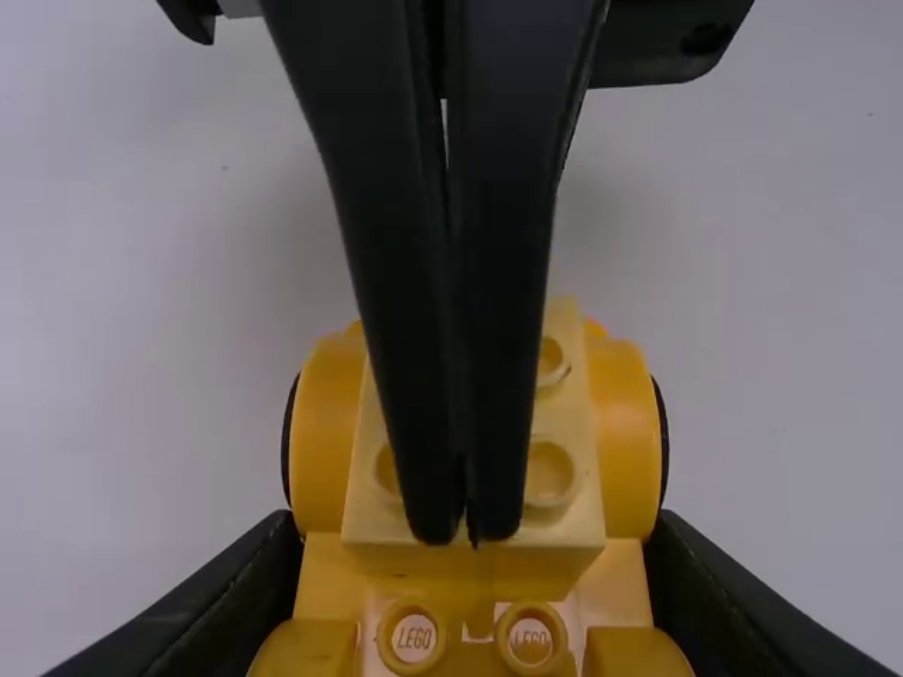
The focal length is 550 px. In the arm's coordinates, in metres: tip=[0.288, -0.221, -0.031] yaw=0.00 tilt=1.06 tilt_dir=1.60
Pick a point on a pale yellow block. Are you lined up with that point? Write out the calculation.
Pale yellow block: at (565, 529)
Where the gripper would land if lowered straight down: (466, 543)
Offset right in the picture: about 0.014 m
Offset up in the picture: about -0.006 m, ignoring height (the point only appears above the landing spot because of the viewpoint)
Picture right, in the arm's axes = (cos(yaw), sin(yaw)) = (cos(0.00), sin(0.00)) = (1.000, 0.000)
Picture up, in the arm's axes = (-sin(yaw), cos(yaw)) = (0.000, 1.000)
Move = offset right * picture right + offset up * picture up = 0.014 * (1.000, 0.000) + (-0.006) * (0.000, 1.000) = (0.014, -0.006) m
Target = tip + move = (0.288, -0.221) + (0.014, -0.006) = (0.302, -0.227) m
Distance to move = sqrt(0.014^2 + (-0.006)^2) = 0.015 m
Lined up (within 0.02 m)? 0.015 < 0.02, so yes
